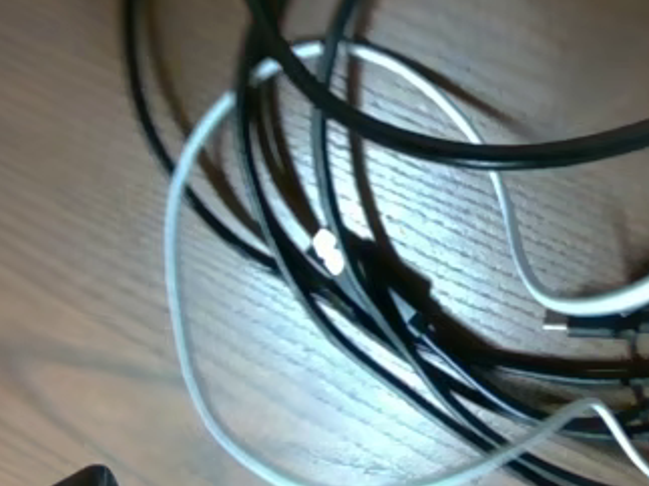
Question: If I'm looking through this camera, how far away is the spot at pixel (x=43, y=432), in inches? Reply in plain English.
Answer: From the viewpoint of this photo, the spot at pixel (x=43, y=432) is 12.2 inches away.

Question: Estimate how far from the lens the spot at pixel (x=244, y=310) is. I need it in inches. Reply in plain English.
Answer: The distance from the camera to the spot at pixel (x=244, y=310) is 9.4 inches.

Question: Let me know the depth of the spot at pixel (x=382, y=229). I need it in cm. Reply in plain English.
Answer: The camera is separated from the spot at pixel (x=382, y=229) by 20.6 centimetres.

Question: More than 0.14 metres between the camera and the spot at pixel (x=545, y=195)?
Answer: Yes

